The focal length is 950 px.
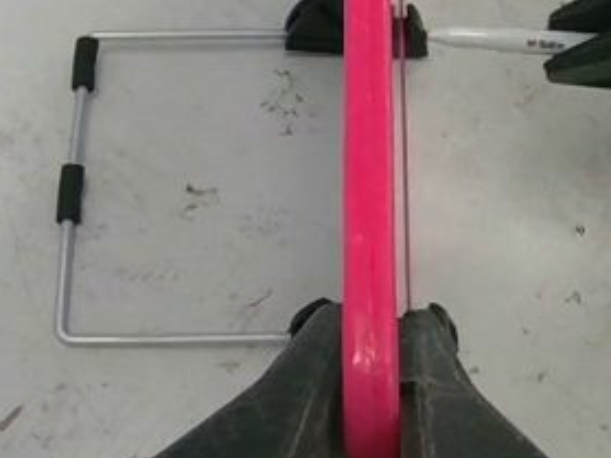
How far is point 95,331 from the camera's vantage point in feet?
1.352

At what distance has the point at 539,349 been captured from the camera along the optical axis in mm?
430

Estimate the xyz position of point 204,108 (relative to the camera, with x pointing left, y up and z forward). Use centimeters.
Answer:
(4.7, 5.8, 46.5)

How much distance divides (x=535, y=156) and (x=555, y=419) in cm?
13.6

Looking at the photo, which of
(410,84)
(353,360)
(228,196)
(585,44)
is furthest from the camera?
(410,84)

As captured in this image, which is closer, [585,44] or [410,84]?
[585,44]

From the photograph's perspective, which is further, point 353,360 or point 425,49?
point 425,49

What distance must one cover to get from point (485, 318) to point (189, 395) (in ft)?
0.449

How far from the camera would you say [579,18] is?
361mm

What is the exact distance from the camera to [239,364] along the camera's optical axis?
1.352 ft

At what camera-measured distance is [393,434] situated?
0.101 meters

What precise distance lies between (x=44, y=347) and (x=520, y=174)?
9.31 inches

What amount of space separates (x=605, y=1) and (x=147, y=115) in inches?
8.68

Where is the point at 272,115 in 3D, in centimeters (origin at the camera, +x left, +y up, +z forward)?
(1.4, 5.6, 46.7)

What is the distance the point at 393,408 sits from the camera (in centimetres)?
10.2

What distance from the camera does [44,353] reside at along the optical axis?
406 mm

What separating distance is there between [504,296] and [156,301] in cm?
15.8

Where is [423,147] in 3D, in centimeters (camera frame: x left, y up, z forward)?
(-6.0, 4.0, 46.9)

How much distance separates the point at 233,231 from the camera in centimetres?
43.8

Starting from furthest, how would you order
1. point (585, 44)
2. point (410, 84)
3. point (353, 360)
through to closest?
point (410, 84) → point (585, 44) → point (353, 360)

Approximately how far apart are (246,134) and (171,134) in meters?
0.035

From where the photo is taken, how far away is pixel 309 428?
0.096m

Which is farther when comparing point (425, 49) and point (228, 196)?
point (425, 49)
